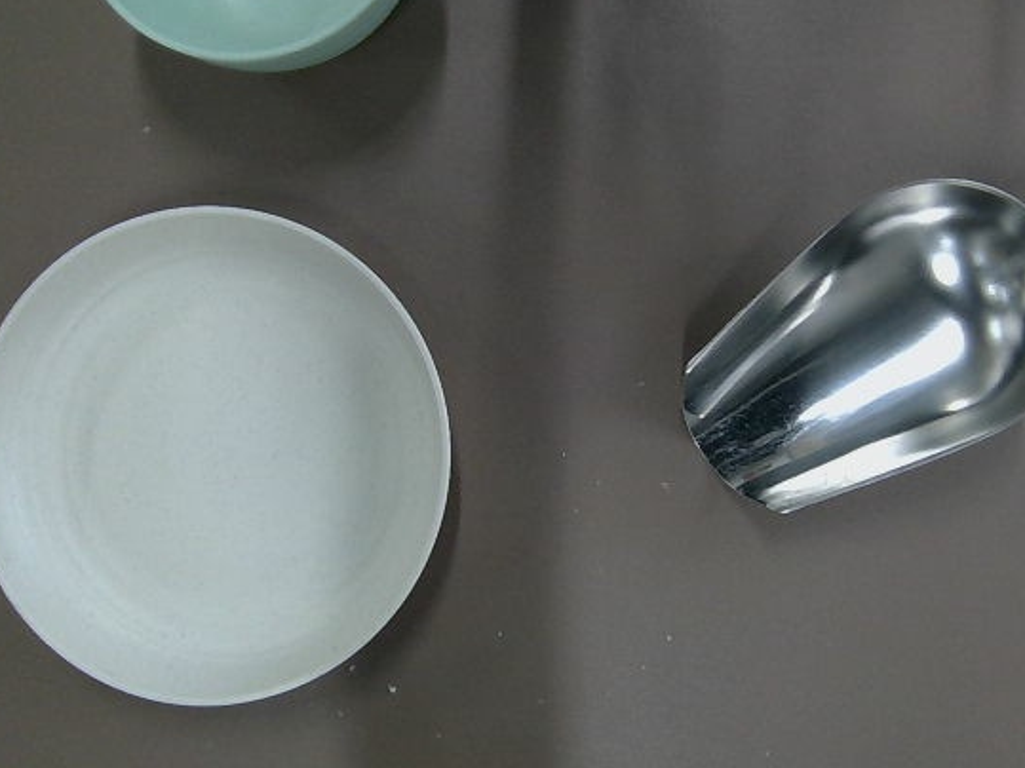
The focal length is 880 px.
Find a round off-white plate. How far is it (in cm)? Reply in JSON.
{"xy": [208, 451], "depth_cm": 37.3}
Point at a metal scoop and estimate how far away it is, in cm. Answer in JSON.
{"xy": [887, 339], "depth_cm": 33.6}
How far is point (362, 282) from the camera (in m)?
0.356
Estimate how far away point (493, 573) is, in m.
0.367
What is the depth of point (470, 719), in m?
0.366
